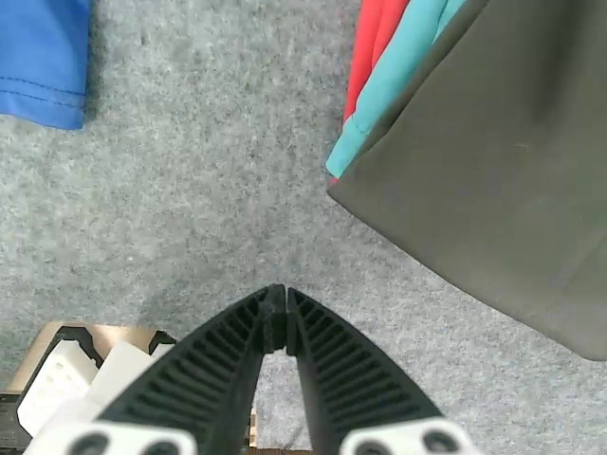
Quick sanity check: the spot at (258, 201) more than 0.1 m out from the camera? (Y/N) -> Y
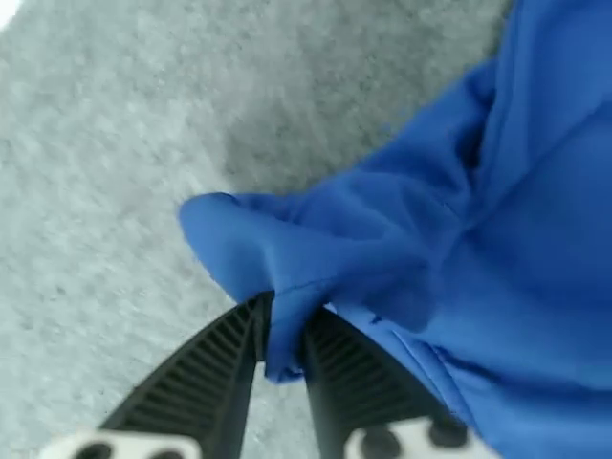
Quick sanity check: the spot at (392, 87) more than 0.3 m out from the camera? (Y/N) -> N
